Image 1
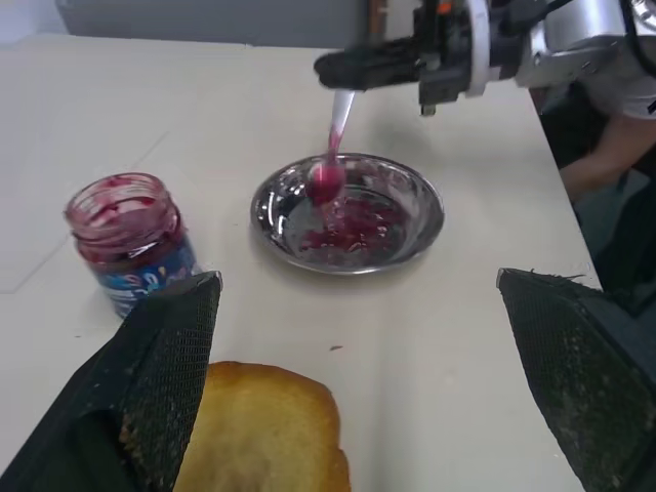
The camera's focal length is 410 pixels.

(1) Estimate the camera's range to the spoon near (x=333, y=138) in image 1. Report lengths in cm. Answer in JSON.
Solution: {"estimate_cm": 30.7}
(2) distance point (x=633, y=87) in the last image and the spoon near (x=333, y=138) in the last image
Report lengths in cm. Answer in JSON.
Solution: {"estimate_cm": 22.4}
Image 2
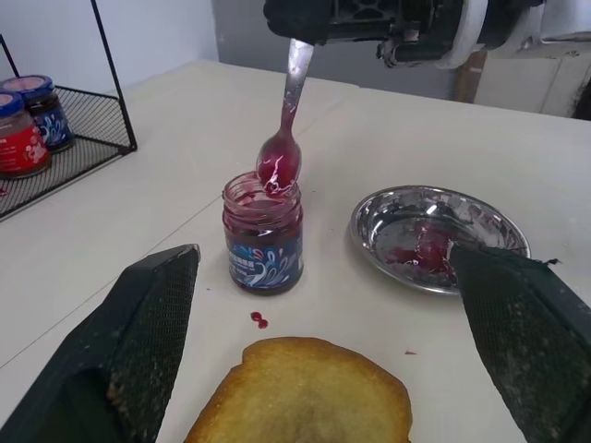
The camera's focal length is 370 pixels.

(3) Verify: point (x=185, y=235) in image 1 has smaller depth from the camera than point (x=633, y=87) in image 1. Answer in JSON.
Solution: {"estimate": true}
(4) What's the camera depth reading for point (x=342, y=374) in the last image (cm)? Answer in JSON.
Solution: {"estimate_cm": 20.3}
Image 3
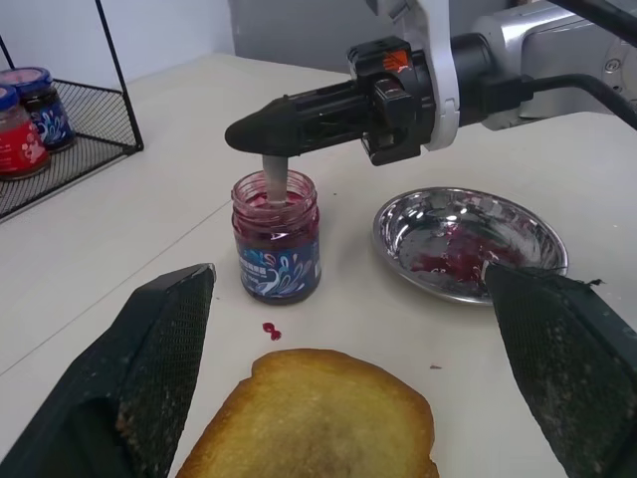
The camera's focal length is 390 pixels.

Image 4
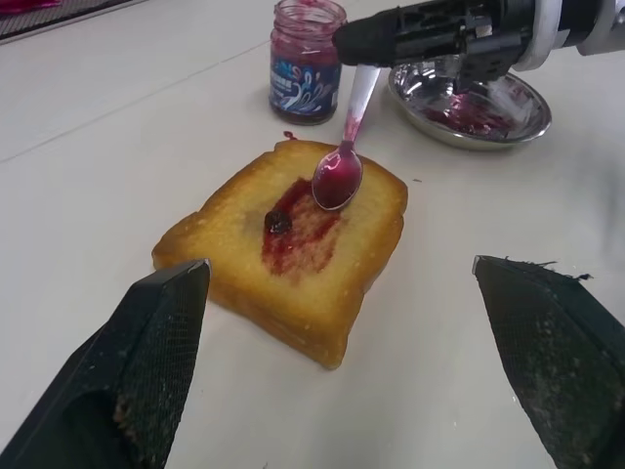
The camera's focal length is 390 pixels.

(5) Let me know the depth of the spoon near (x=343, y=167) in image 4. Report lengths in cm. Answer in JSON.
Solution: {"estimate_cm": 21.3}
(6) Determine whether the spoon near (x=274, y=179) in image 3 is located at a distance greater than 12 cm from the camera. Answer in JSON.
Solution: {"estimate": true}
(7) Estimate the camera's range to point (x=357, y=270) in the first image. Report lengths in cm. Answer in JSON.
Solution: {"estimate_cm": 24.8}
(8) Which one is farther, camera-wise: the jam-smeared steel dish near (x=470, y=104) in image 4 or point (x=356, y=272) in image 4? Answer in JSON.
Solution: {"estimate": "jam-smeared steel dish near (x=470, y=104) in image 4"}
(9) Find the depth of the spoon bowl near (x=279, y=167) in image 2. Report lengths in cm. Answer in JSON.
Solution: {"estimate_cm": 24.0}
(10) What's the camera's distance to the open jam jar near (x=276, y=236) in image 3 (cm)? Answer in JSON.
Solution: {"estimate_cm": 23.4}
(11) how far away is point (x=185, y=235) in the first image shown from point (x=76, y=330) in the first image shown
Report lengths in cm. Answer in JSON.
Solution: {"estimate_cm": 9.3}
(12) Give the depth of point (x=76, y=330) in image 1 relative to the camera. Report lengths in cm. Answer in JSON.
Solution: {"estimate_cm": 24.9}
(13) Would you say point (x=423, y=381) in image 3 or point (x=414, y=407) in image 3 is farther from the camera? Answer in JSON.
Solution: {"estimate": "point (x=423, y=381) in image 3"}
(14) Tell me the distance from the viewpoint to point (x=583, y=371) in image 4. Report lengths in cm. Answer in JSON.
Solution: {"estimate_cm": 6.4}
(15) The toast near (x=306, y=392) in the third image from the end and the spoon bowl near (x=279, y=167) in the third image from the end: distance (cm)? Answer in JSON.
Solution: {"estimate_cm": 13.7}
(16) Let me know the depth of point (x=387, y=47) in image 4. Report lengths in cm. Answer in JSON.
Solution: {"estimate_cm": 22.1}
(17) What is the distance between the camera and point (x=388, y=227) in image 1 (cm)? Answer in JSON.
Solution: {"estimate_cm": 30.5}
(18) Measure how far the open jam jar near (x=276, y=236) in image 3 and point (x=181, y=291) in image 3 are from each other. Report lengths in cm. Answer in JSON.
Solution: {"estimate_cm": 15.5}
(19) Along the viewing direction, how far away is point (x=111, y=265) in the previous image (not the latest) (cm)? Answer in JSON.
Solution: {"estimate_cm": 30.7}
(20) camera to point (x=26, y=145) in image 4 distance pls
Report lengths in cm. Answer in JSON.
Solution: {"estimate_cm": 26.9}
